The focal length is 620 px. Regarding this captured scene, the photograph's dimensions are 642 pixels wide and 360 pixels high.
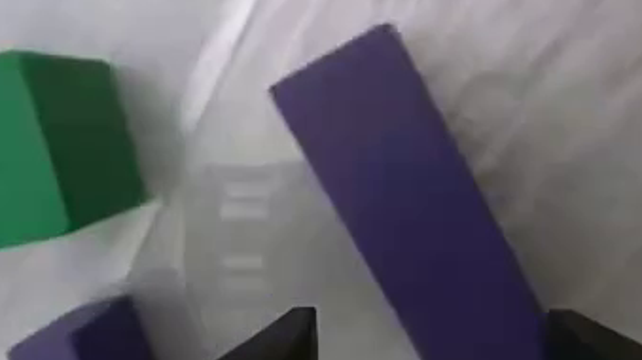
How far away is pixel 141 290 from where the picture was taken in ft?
0.43

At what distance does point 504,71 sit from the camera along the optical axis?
0.383ft

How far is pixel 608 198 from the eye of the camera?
117mm

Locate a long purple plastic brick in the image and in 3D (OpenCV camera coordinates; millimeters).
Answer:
(408, 220), at (16, 7, 108)

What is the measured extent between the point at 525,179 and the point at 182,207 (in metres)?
0.07

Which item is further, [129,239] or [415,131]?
[129,239]

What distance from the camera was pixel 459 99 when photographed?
0.12m

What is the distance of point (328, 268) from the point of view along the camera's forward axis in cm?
12.5

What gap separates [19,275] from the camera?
0.435 feet

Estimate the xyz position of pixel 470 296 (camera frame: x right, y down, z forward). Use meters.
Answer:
(0.027, 0.021, 0.107)

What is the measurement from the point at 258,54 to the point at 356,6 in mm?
21

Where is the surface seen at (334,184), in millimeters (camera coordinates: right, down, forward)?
(2, 1, 108)

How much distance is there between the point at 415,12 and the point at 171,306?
0.253 feet

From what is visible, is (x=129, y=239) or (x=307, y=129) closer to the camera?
(x=307, y=129)

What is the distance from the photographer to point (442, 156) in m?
0.11

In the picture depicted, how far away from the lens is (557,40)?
11.5 centimetres

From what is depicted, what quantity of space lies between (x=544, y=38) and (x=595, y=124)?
1.9 centimetres
